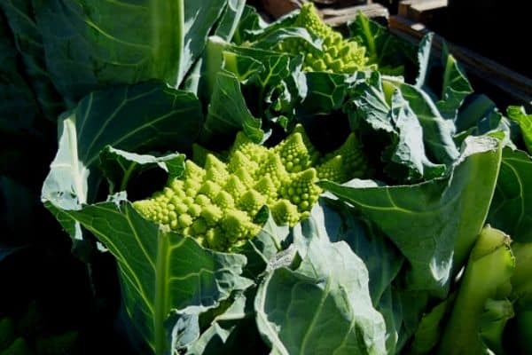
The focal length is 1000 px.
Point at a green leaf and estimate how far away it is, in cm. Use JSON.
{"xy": [433, 213], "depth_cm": 57.3}
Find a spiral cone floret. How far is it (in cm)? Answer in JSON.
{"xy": [249, 189], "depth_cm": 61.5}
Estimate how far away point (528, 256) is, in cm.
61.5
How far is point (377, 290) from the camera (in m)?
0.575
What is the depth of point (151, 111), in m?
0.665
